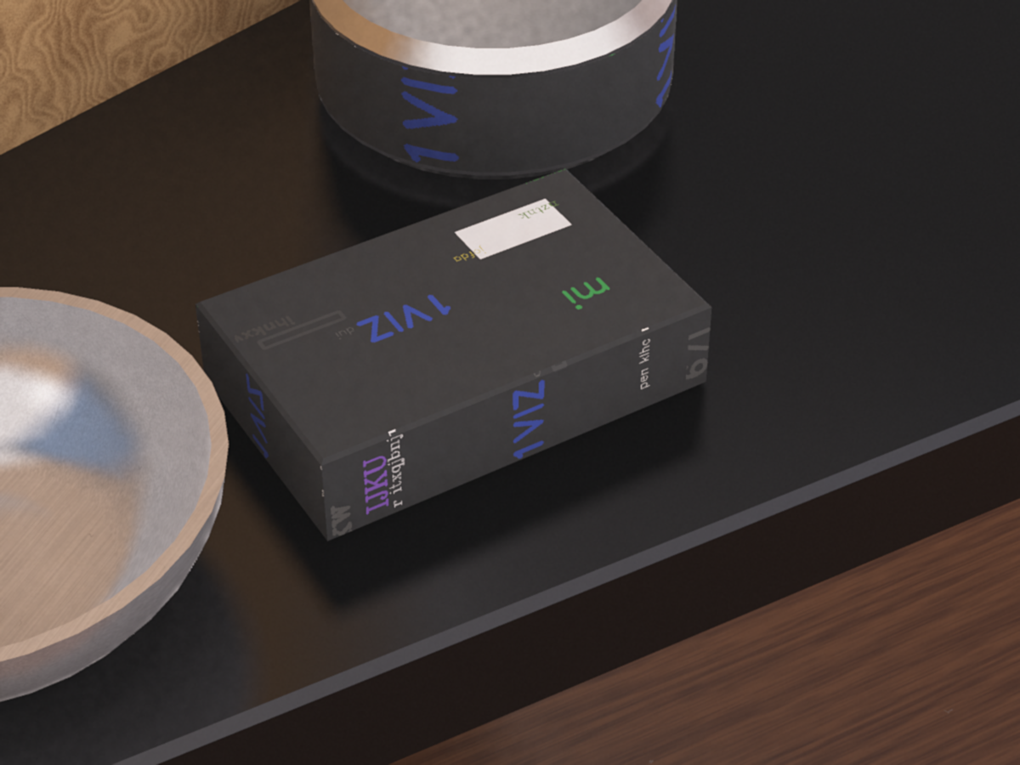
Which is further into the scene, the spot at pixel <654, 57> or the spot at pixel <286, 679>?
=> That would be the spot at pixel <654, 57>.
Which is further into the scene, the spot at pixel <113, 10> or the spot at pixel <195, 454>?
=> That would be the spot at pixel <113, 10>.
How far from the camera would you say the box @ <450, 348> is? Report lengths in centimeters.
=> Estimated at 42.1 centimeters.
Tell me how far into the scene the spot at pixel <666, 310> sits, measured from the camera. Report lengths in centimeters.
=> Around 42.9 centimeters.
